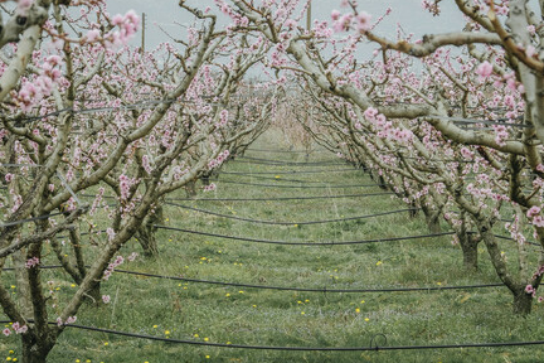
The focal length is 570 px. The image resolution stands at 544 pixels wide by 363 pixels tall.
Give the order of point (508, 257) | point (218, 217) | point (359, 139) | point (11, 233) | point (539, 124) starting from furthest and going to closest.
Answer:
point (218, 217) → point (508, 257) → point (359, 139) → point (11, 233) → point (539, 124)

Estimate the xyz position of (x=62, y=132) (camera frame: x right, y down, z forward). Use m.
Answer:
(-1.79, -0.41, 4.87)

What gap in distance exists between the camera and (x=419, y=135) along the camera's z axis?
10400mm

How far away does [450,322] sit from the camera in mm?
8227

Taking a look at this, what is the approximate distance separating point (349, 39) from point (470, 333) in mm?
4759

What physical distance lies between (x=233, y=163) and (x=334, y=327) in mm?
16841

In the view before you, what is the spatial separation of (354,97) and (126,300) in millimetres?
6497

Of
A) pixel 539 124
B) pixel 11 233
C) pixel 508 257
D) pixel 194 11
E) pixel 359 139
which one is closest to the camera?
pixel 539 124

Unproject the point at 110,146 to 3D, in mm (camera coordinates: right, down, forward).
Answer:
(-3628, -778, 12812)

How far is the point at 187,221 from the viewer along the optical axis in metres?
14.7

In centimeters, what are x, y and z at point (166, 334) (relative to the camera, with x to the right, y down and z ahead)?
(-144, 210, 788)

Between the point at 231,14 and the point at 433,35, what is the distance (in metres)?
3.85

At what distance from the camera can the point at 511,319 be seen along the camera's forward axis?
8.18m

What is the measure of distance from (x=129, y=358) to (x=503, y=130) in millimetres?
5526

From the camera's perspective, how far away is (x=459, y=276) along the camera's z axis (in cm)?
1020

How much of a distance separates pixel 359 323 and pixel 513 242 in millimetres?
6160

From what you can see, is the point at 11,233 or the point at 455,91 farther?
the point at 455,91

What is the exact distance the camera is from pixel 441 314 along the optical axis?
8.56 metres

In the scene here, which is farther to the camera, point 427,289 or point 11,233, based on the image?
point 427,289

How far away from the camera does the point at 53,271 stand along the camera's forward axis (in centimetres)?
1040

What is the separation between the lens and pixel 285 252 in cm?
1251

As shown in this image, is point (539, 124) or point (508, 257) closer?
point (539, 124)

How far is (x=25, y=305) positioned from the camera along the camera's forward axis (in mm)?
6202
